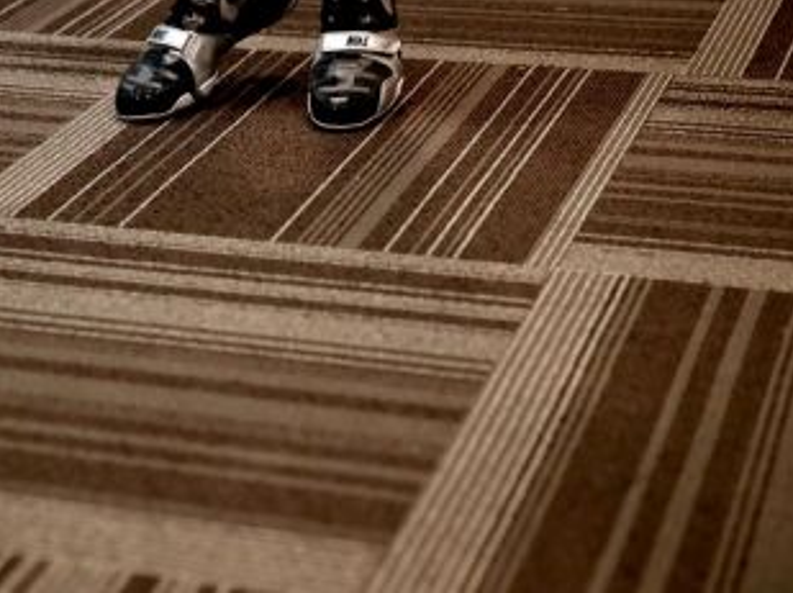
Compute the real length of the striped carpet tile seen at <363, 183>. (Unit: m) Leave out the unit.
0.6

teleop here, will the velcro strap on shoe seen at <193, 47> fit between the pads at 0.044 m open? True or false?
True

How far off is the shoe sole seen at <209, 83> from the striped carpet tile seen at <363, 183>? (Unit: m) Leave out the unit.
0.3

